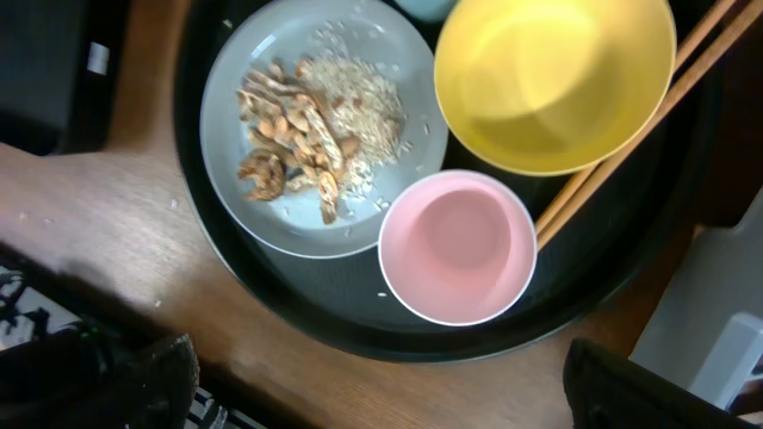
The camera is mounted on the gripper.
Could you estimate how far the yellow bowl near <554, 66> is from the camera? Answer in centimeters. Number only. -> 24.5
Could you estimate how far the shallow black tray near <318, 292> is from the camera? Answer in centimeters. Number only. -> 30.0
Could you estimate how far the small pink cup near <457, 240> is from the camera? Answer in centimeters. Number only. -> 26.8
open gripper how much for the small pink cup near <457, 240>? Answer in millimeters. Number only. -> 76
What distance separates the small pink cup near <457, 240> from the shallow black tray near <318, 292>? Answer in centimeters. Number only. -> 11.4
